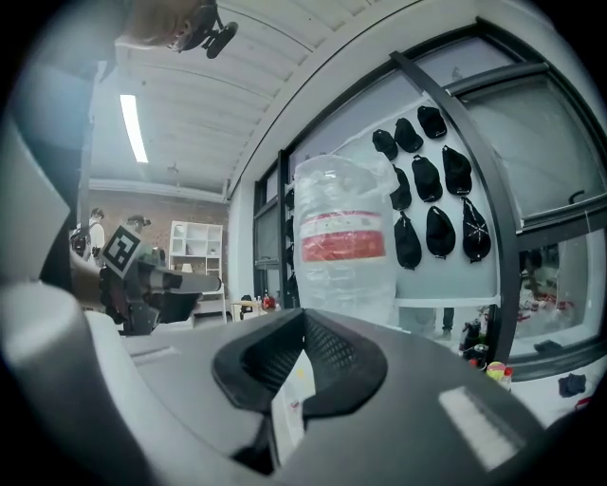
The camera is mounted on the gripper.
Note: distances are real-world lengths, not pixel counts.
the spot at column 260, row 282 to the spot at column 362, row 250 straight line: 233 cm
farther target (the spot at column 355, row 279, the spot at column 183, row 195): the spot at column 183, row 195
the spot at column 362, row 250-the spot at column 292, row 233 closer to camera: the spot at column 362, row 250
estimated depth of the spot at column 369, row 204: 29 cm
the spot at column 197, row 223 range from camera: 269 cm
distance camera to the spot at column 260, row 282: 233 cm
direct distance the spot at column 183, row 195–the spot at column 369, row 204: 371 cm
